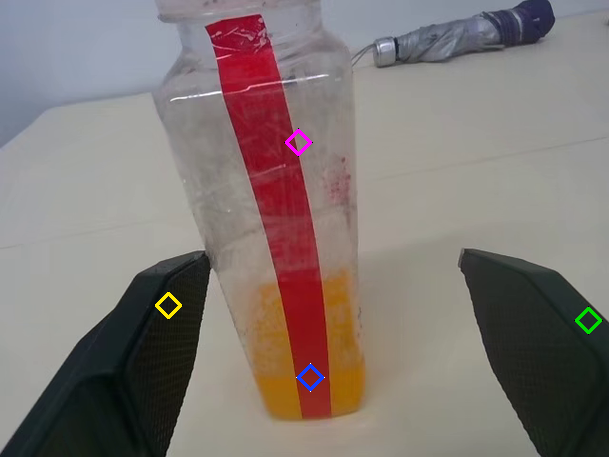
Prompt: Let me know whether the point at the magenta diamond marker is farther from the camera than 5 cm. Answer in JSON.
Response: {"value": true}

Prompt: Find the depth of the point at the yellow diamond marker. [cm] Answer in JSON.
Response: {"value_cm": 7.2}

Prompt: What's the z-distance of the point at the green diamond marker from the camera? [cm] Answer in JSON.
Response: {"value_cm": 6.3}

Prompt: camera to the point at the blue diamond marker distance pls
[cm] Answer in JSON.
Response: {"value_cm": 13.2}

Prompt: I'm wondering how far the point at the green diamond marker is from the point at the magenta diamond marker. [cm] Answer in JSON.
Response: {"value_cm": 6.7}

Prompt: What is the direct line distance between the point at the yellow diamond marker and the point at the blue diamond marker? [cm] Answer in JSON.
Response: {"value_cm": 7.6}

